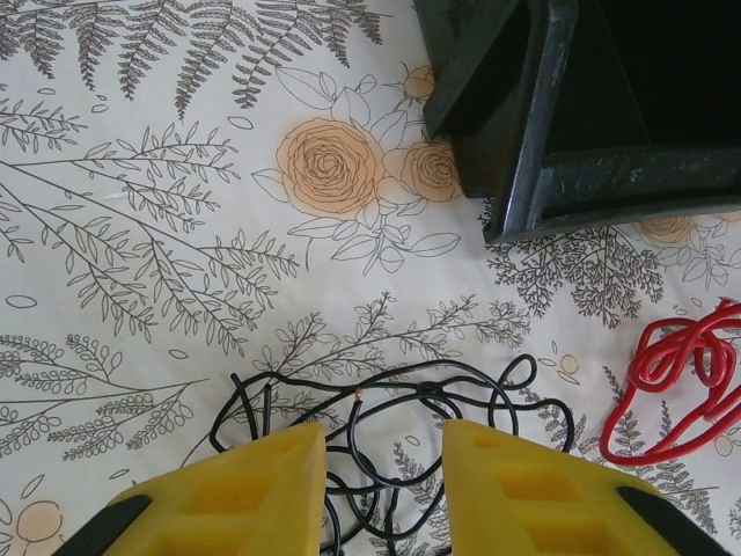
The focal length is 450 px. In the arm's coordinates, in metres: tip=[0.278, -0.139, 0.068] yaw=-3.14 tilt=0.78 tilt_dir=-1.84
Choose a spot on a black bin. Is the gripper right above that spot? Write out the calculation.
Black bin: pixel (579, 104)
Spot straight below the gripper: (339, 434)
Gap right in the image ≈ 0.106 m
Gap up in the image ≈ 0.139 m
Image right, in the arm's axes = (cos(yaw), sin(yaw)) = (cos(-3.14), sin(-3.14)) = (-1.000, -0.002)
Image up, in the arm's axes = (-sin(yaw), cos(yaw)) = (0.002, -1.000)
Move = gap right · image right + gap up · image up = 0.106 · (-1.000, -0.002) + 0.139 · (0.002, -1.000) = (-0.106, -0.139) m
Goal = tip + move = (0.278, -0.139) + (-0.106, -0.139) = (0.172, -0.278) m
Length of the move = √((-0.106)² + (-0.139)²) = 0.175 m
Lined up (within 0.02 m)? 0.175 ≥ 0.02, so no
